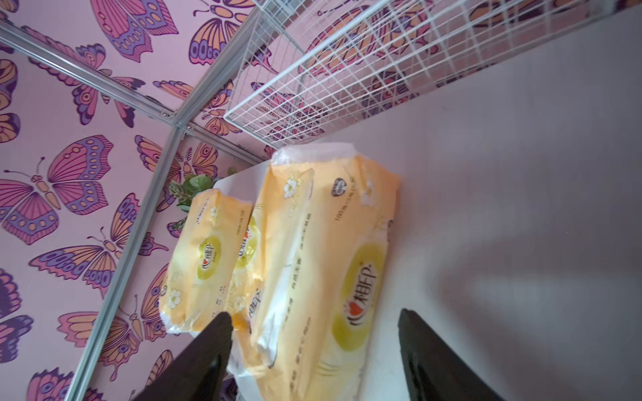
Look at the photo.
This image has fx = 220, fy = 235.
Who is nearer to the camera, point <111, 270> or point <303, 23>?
Point <303, 23>.
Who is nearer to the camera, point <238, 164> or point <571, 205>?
Point <571, 205>.
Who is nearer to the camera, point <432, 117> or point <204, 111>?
Point <432, 117>.
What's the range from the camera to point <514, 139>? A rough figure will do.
102 mm.
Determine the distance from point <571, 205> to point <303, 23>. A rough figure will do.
369 mm.
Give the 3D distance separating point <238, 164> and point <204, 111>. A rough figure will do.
227 mm.
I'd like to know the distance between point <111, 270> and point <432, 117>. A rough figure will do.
772 mm.
